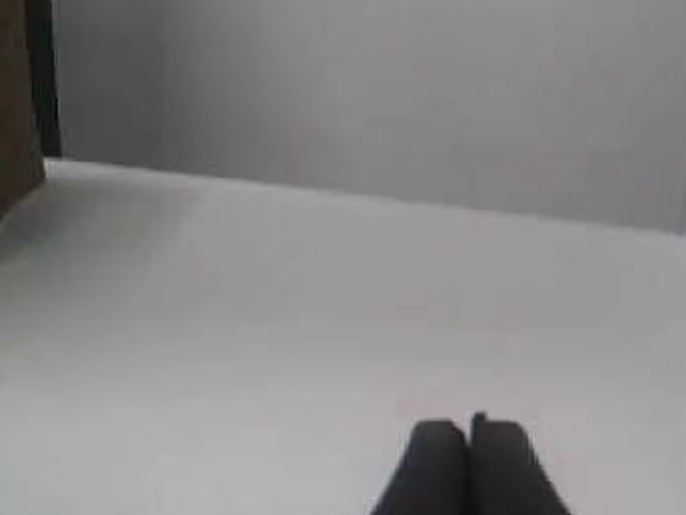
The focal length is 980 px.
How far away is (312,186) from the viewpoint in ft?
3.948

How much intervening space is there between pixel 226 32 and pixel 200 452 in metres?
0.754

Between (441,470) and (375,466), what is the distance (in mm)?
376

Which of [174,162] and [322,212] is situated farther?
[174,162]

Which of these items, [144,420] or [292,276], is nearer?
[144,420]

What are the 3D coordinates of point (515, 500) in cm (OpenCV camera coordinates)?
(1.7, 2.3, 9.4)

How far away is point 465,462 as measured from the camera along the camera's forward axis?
0.338 ft

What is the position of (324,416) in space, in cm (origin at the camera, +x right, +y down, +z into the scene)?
(-0.9, 8.0, 50.4)

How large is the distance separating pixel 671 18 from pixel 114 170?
24.33 inches

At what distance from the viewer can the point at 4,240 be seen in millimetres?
670

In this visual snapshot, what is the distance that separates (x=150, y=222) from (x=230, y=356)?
0.184 meters

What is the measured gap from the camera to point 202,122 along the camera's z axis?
3.924 ft

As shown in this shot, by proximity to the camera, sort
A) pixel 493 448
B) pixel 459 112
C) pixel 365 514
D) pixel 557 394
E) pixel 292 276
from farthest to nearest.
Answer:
1. pixel 459 112
2. pixel 292 276
3. pixel 557 394
4. pixel 365 514
5. pixel 493 448

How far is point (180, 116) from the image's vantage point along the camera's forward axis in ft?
3.931

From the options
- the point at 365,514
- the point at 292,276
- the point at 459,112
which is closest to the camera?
the point at 365,514

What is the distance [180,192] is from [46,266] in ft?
0.462

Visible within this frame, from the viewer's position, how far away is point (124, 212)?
0.716 metres

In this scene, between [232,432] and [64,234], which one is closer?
[232,432]

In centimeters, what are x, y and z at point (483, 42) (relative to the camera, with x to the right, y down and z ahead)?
(15.7, -24.1, 108.4)

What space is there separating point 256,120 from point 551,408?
0.740 m

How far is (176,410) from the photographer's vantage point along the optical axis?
0.506m

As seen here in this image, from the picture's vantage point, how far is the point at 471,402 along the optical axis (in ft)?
1.702

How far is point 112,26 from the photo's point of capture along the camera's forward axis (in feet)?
3.830
